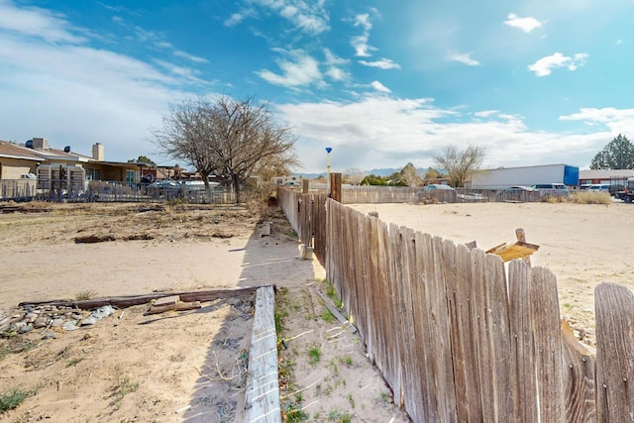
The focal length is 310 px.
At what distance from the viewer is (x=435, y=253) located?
1.77 meters

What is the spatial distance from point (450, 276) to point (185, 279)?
198 inches

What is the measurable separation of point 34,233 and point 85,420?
10537 millimetres

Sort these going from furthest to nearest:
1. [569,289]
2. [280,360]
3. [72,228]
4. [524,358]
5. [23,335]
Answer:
[72,228], [569,289], [23,335], [280,360], [524,358]

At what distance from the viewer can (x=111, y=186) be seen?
890 inches

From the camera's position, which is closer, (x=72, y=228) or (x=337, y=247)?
(x=337, y=247)

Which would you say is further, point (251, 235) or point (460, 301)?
point (251, 235)

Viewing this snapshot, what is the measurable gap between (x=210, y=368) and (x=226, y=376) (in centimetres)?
25

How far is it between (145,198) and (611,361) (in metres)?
26.3

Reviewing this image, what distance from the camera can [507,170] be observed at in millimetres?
46906

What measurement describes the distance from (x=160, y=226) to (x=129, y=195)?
13.9 metres

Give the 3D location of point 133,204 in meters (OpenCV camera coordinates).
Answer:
(-12.03, -0.45, 20.42)

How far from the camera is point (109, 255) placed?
289 inches

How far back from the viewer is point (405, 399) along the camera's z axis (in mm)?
2275

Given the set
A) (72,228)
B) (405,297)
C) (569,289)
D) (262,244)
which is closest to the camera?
(405,297)

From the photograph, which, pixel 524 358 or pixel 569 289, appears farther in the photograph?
pixel 569 289

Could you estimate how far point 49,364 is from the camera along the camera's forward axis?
2975 millimetres

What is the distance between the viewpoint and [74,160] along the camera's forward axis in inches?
1008

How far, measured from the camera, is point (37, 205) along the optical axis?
16781 millimetres

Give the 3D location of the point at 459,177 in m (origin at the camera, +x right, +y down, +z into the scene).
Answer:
(22.14, -5.25, 48.59)

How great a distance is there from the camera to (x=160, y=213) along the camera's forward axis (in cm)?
1543

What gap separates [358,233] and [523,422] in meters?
2.20

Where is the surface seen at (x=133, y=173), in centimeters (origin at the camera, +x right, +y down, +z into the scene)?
(-2097, -430, 3559)
